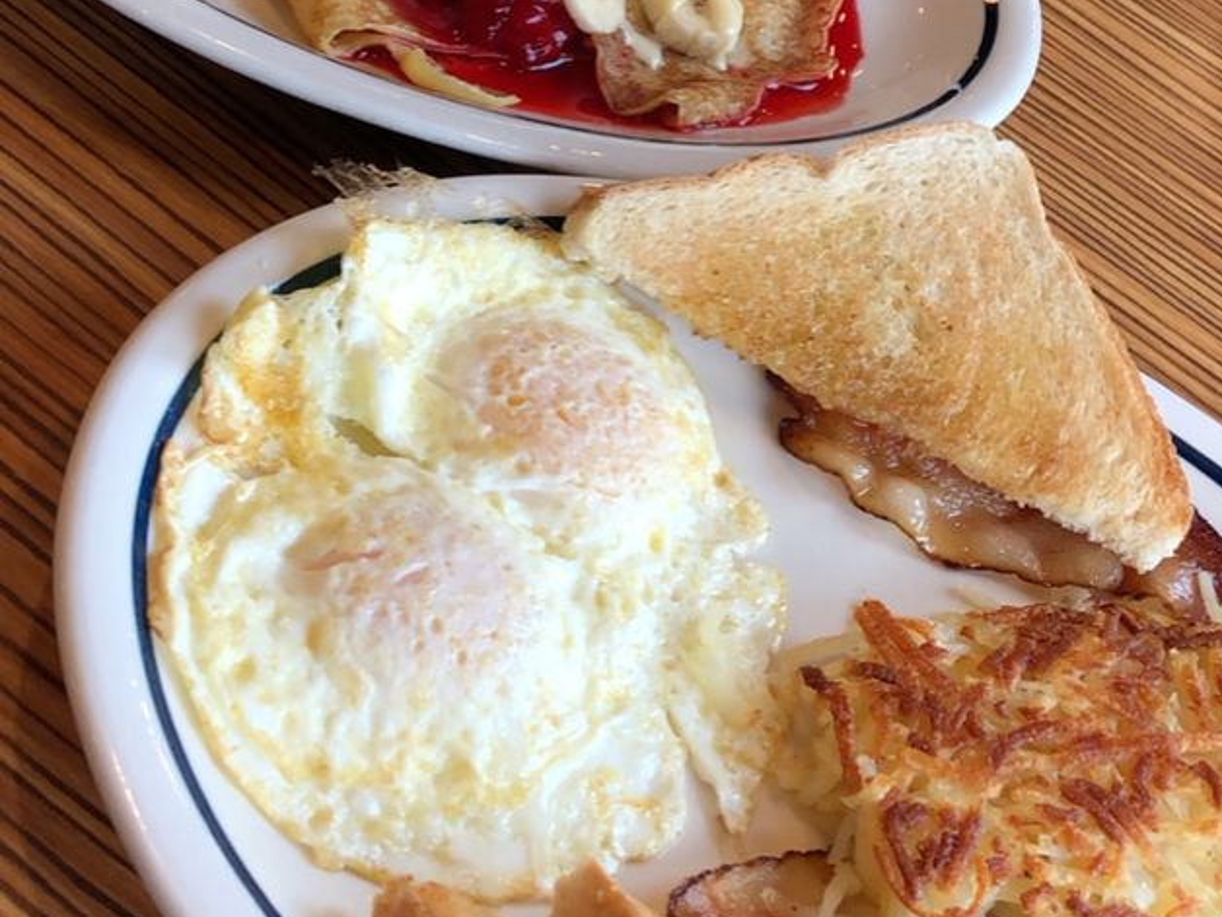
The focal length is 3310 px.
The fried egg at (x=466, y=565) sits 51.4 cm from the camera.
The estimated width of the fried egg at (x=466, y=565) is 10.2 cm.
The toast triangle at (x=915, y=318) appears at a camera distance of 61.4 cm.
